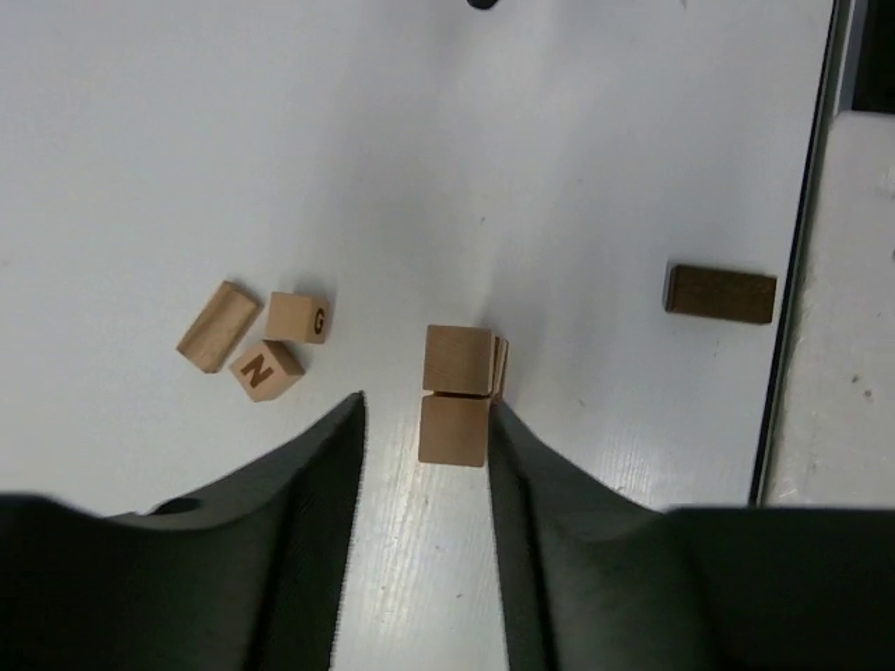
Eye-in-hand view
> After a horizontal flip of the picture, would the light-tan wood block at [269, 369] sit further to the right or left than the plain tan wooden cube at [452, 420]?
right
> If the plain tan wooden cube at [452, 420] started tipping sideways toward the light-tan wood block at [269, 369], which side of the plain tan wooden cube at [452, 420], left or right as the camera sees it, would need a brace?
left
